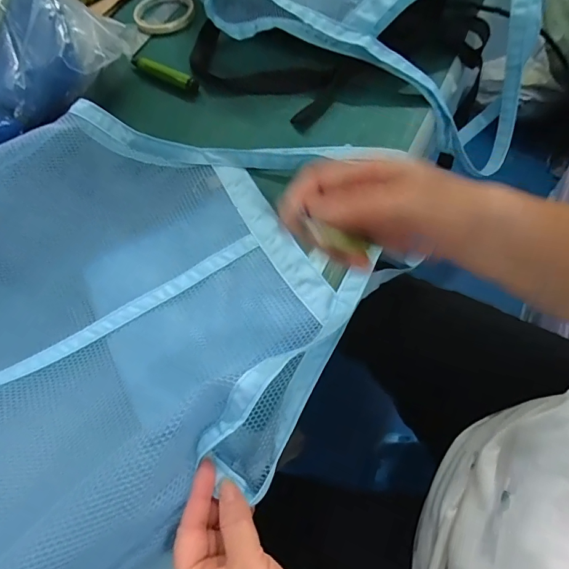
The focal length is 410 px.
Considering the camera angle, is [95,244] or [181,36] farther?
[181,36]

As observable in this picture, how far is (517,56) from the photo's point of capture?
0.478 meters

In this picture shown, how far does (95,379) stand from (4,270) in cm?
17.2

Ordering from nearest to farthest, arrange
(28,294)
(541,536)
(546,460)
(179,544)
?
(541,536) < (546,460) < (179,544) < (28,294)

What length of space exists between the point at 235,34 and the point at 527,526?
1.826 ft

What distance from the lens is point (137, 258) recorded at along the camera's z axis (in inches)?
17.15

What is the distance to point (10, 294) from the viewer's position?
0.427 metres

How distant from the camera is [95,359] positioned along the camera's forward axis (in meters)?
0.375

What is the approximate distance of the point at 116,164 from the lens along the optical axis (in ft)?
1.477

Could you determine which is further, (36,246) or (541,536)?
(36,246)

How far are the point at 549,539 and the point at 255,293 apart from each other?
264 mm

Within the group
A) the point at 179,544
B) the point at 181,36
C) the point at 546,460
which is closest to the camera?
the point at 546,460

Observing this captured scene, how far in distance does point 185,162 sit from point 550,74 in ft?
3.843

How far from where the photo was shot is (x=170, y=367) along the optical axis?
0.361 meters

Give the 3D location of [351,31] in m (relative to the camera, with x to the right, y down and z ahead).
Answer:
(0.076, -0.287, 0.460)

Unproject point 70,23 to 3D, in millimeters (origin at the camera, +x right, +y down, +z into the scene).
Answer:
(-235, -286, 448)

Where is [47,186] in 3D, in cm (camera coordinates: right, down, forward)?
(-25.4, -10.5, 43.9)

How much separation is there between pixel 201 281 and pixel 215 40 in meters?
0.371

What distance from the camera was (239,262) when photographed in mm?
398

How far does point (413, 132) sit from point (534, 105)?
3.338 feet

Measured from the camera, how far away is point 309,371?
33.0cm

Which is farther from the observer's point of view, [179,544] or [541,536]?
[179,544]

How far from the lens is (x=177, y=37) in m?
0.588
